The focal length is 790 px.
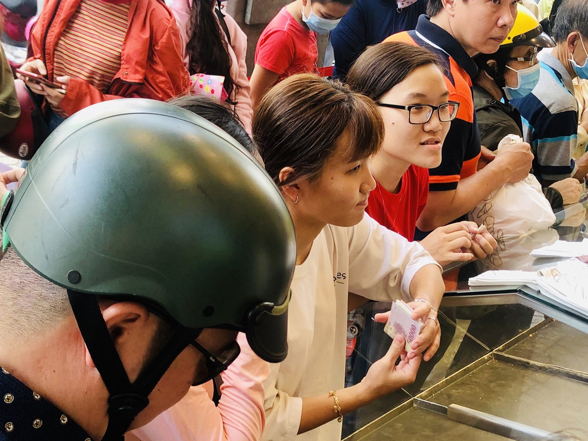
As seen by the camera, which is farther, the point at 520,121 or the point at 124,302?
the point at 520,121

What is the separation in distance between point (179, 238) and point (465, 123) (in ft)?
6.76

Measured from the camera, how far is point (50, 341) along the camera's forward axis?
967 millimetres

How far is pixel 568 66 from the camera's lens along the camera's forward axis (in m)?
3.78

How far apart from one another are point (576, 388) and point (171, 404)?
1.65 meters

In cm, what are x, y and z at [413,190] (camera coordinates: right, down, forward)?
(43, -11, 282)

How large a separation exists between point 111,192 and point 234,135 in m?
0.53

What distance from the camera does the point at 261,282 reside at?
3.28 feet

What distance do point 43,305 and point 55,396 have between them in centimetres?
11

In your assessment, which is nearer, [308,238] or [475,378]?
[308,238]

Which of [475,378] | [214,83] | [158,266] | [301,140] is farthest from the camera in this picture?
[214,83]

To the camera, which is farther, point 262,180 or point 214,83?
point 214,83

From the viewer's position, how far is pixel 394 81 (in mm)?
2503

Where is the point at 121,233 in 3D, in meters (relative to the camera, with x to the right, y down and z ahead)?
(-0.20, 0.02, 0.93)

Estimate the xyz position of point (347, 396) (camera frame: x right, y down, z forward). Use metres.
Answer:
(0.14, 0.45, 2.01)

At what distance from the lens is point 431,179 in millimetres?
2836

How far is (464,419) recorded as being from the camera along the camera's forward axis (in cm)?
240

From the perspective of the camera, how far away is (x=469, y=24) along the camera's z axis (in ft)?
10.2

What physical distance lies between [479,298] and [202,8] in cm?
253

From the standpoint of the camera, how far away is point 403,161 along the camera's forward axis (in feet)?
8.36

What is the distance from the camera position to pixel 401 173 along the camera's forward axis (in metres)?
2.62

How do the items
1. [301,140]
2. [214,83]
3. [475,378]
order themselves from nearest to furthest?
1. [301,140]
2. [475,378]
3. [214,83]

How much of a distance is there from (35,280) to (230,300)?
0.78ft
